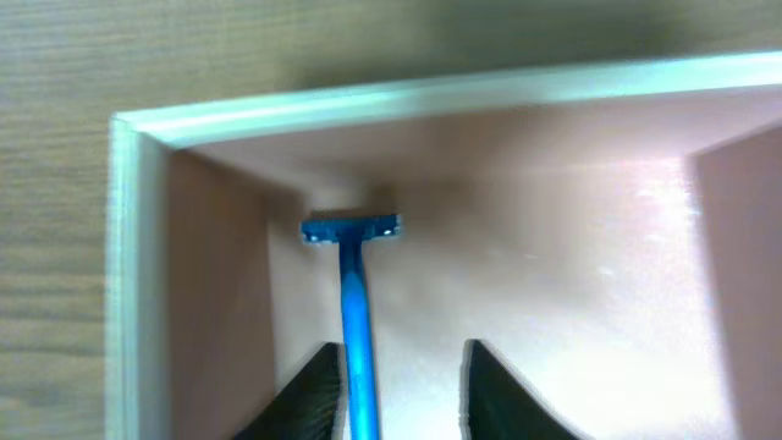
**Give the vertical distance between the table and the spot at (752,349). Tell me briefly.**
Its height is 0.8 in.

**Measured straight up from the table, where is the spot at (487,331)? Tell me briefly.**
It's 0.0 in up.

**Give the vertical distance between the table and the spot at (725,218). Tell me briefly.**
It's 0.7 in up.

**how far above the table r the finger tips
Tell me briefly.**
The tips are 3.0 in up.

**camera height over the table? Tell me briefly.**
It's 6.9 in up.

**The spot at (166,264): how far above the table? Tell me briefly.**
Its height is 3.2 in.

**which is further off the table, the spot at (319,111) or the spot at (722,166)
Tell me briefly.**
It's the spot at (319,111).

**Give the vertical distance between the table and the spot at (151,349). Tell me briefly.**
Its height is 3.4 in.

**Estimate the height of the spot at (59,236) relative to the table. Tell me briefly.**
It's 0.0 in up.

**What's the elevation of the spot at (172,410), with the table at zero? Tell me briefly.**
It's 3.1 in up.

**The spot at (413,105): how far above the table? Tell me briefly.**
It's 3.3 in up.

